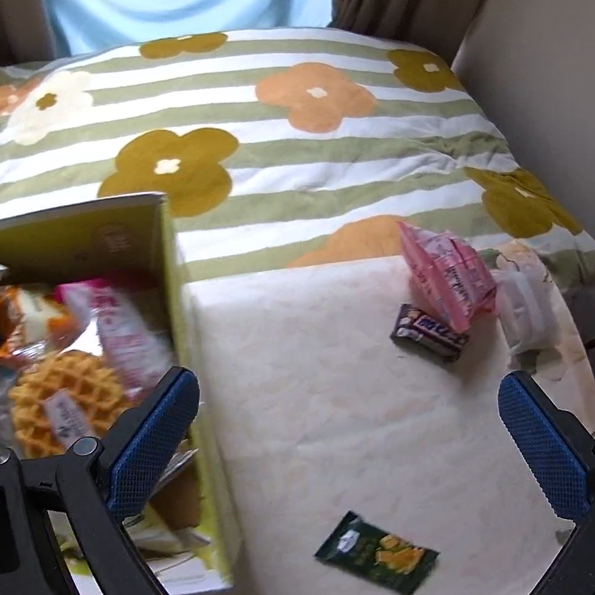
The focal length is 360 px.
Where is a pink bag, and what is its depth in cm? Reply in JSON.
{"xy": [451, 274], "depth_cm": 30.4}
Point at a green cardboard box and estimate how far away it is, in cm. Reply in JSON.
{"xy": [83, 240], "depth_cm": 21.8}
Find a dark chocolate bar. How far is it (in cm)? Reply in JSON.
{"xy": [415, 327], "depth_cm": 32.8}
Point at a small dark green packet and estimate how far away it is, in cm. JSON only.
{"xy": [357, 547], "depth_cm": 22.7}
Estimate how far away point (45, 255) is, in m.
0.21
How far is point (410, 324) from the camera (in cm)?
33.1
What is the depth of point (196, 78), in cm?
72.6
